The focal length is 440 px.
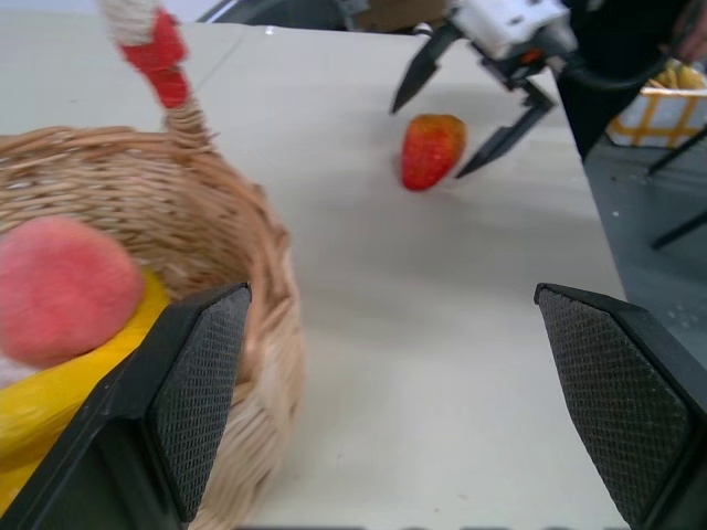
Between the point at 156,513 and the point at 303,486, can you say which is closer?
the point at 156,513

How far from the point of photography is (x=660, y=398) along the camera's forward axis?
0.205ft

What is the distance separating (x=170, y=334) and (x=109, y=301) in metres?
0.15

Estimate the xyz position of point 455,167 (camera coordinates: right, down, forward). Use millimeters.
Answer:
(87, -85, 372)

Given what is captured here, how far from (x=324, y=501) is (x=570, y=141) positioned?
14.85 inches

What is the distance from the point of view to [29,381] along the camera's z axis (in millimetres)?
170

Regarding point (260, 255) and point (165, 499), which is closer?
point (165, 499)

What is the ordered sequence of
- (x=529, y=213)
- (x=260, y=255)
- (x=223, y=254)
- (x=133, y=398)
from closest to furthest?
(x=133, y=398) < (x=260, y=255) < (x=223, y=254) < (x=529, y=213)

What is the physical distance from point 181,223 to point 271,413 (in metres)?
0.13

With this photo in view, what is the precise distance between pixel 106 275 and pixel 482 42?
253mm

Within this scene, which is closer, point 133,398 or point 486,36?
point 133,398

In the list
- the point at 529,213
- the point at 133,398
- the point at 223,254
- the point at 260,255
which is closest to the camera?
the point at 133,398

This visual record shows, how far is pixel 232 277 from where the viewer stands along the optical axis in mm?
247

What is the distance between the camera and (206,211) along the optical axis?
0.734ft

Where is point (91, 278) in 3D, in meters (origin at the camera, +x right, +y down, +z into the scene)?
(-0.117, 0.005, 0.192)

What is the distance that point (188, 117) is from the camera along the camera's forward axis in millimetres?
196

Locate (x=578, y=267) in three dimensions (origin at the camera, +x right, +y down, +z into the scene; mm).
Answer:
(155, 1, 299)

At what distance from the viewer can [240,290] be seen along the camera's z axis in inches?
3.83

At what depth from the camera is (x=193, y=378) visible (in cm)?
7.0

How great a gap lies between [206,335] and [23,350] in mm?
162

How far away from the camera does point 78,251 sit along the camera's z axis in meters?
0.19

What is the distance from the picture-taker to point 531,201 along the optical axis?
34.6 cm

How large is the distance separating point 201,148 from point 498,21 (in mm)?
188
